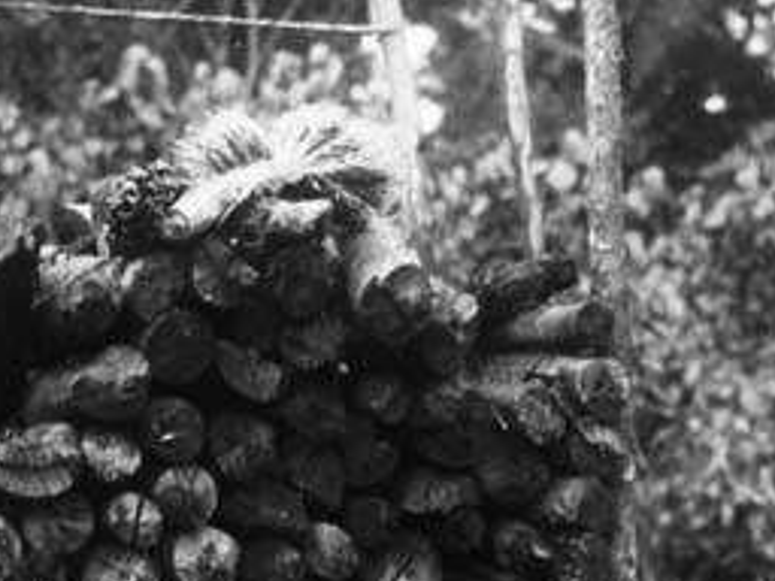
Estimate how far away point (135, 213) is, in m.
4.715
